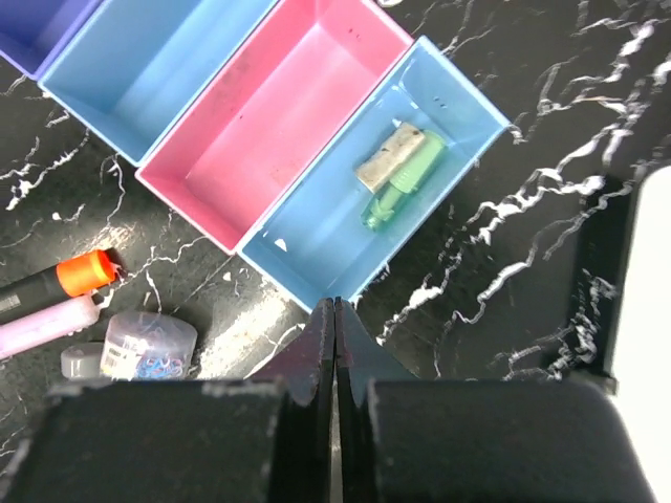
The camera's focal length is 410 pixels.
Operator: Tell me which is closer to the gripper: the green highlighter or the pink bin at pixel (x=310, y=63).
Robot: The green highlighter
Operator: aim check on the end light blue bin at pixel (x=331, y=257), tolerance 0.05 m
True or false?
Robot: False
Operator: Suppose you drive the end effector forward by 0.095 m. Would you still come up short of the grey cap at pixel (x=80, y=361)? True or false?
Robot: False
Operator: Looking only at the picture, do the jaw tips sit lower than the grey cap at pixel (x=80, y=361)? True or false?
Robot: False
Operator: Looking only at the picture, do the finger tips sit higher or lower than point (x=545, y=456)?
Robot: Higher
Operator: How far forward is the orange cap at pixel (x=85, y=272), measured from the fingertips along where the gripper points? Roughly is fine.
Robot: About 0.10 m
